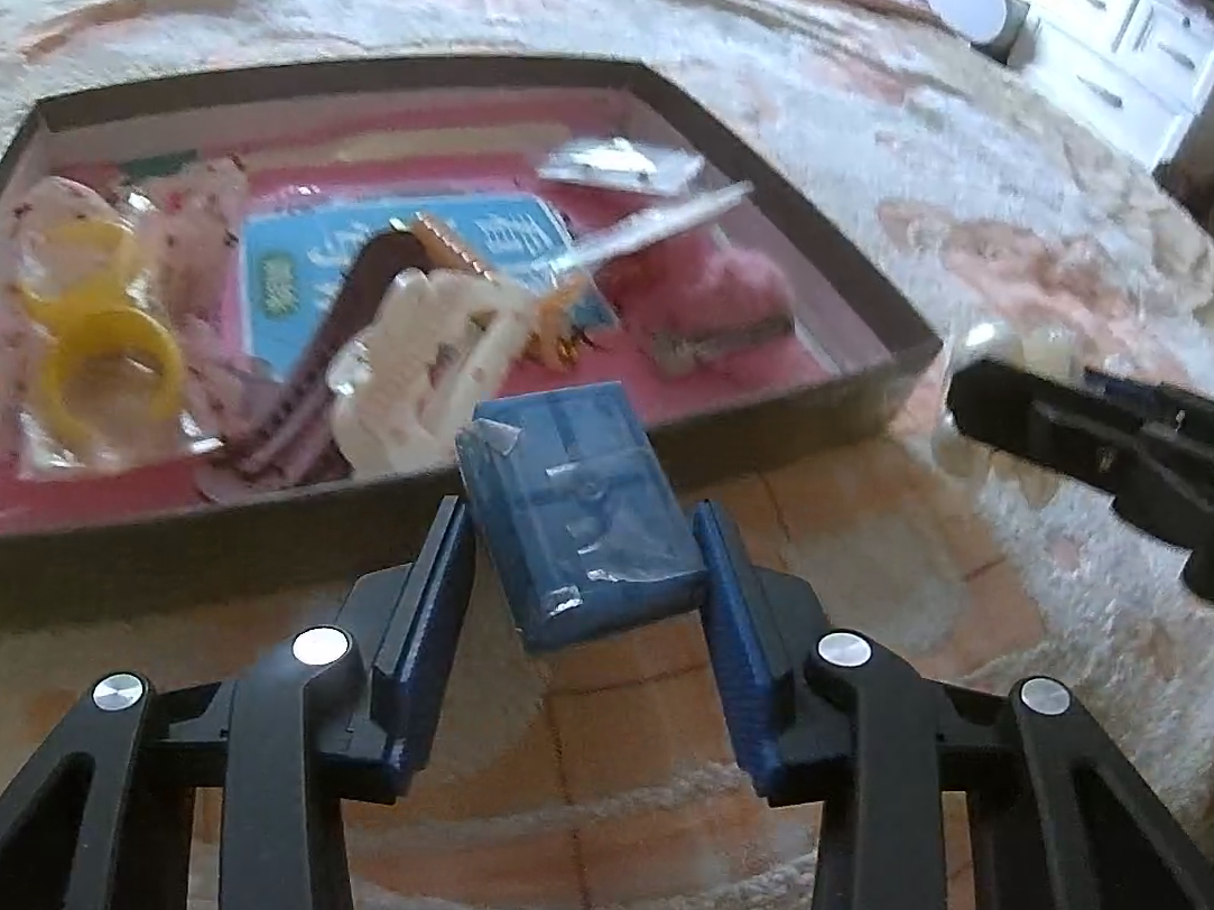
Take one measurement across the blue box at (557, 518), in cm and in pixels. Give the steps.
Physical size ≈ 3.1 cm
Edge pixels: (488, 545), (665, 477)
Apparent size = √((665 − 488)² + (545 − 477)²) = 190 px
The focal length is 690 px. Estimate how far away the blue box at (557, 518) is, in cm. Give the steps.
Depth = focal length × physical size ÷ apparent size = 690 × 3.1 ÷ 190 = 11.3 cm
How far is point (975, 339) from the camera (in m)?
0.144
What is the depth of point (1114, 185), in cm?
59.0
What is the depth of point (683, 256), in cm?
21.9
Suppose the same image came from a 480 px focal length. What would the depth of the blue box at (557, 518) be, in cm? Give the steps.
Depth = focal length × physical size ÷ apparent size = 480 × 3.1 ÷ 190 = 7.8 cm
